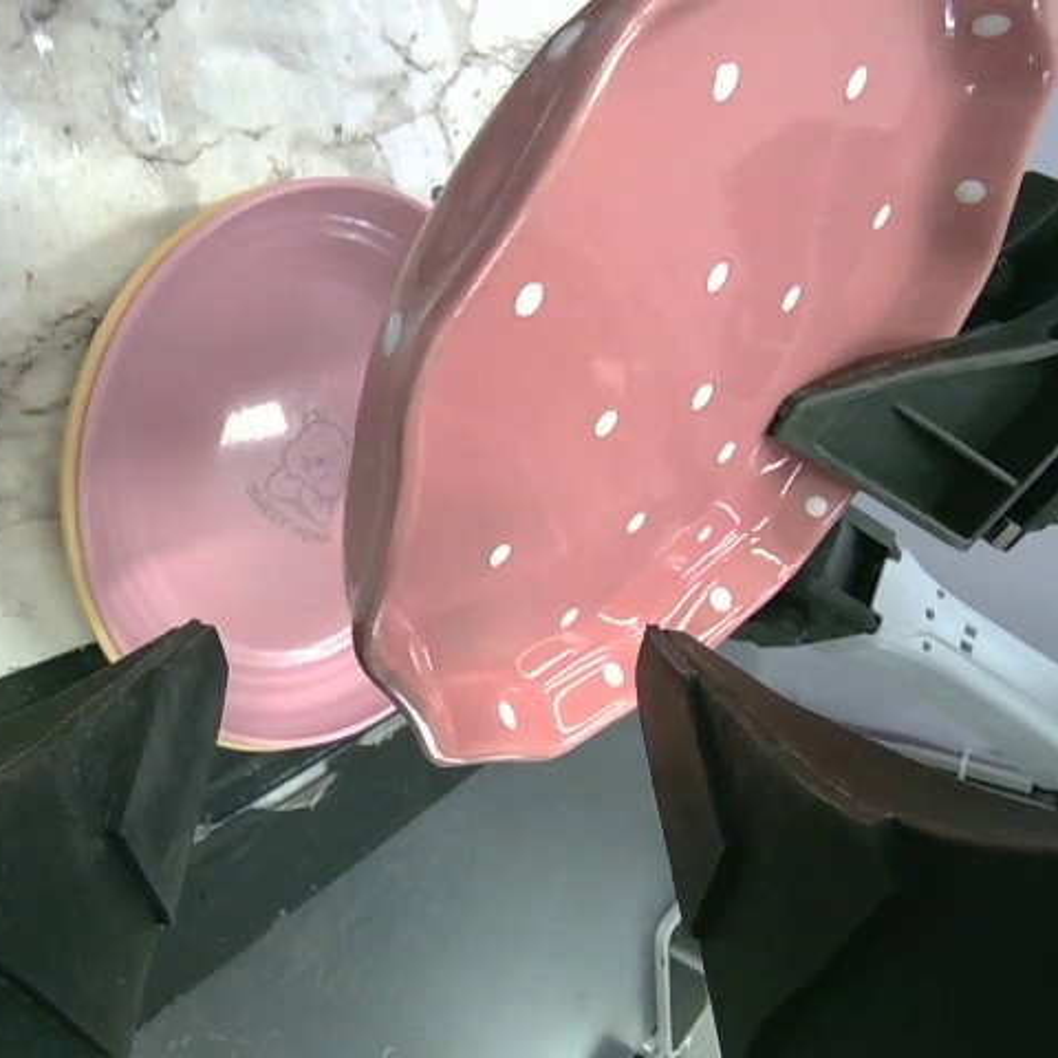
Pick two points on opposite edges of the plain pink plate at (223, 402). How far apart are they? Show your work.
Physical span ~ 17.6 cm
Edges: (222, 739), (261, 192)
Span in pixels = sqrt((261 - 222)**2 + (739 - 192)**2) = 548 px
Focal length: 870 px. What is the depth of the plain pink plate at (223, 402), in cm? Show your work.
Distance = focal length * physical span / span in pixels = 870 * 17.6 / 548 = 27.9 cm
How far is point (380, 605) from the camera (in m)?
0.144
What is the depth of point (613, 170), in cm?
13.4
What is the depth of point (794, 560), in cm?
26.2
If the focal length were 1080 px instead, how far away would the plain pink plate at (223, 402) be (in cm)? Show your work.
Distance = focal length * physical span / span in pixels = 1080 * 17.6 / 548 = 34.7 cm
